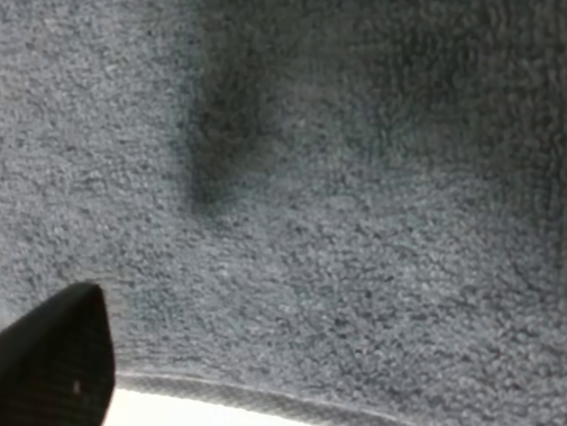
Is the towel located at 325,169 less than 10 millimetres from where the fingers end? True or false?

false

